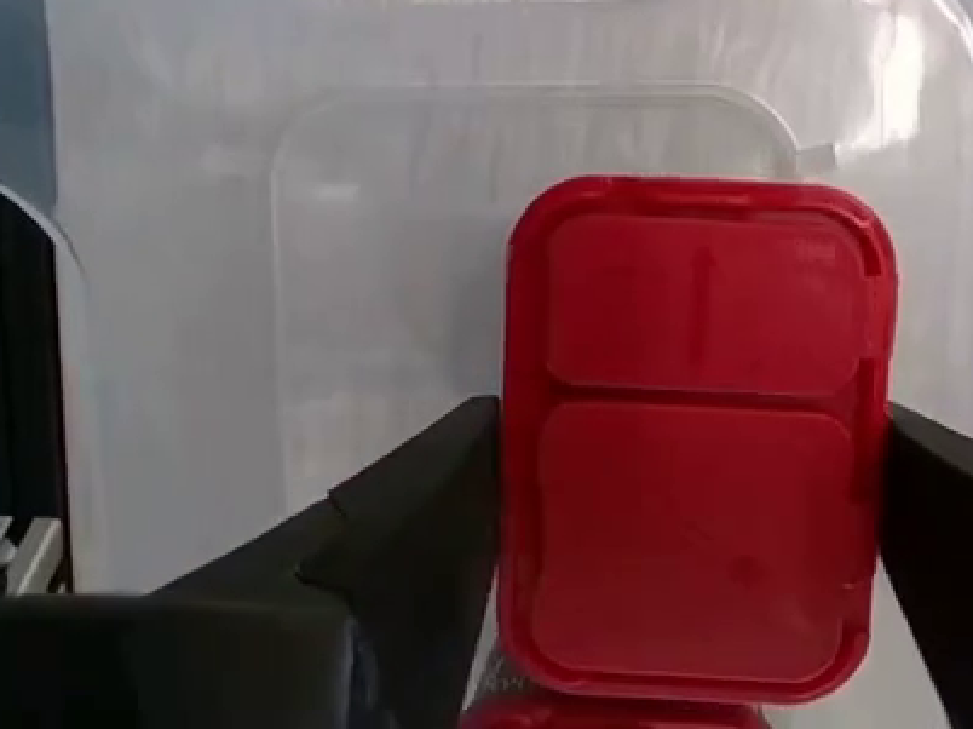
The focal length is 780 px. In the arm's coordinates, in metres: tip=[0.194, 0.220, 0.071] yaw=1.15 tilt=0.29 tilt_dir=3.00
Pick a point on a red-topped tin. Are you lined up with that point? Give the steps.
Red-topped tin: at (693, 461)
Going straight down, the gripper lands at: (681, 429)
Error right in the picture ~ 0.001 m
Error up in the picture ~ -0.001 m
Picture right, in the arm's axes = (cos(yaw), sin(yaw)) = (cos(1.15), sin(1.15)) = (0.408, 0.913)
Picture up, in the arm's axes = (-sin(yaw), cos(yaw)) = (-0.913, 0.408)
Move = error right * picture right + error up * picture up = 0.001 * (0.408, 0.913) + (-0.001) * (-0.913, 0.408) = (0.001, 0.001) m
Goal = tip + move = (0.194, 0.220) + (0.001, 0.001) = (0.195, 0.221) m
Length of the move = sqrt(0.001**2 + 0.001**2) = 0.001 m
Lined up (within 0.02 m)? 0.001 < 0.02, so yes
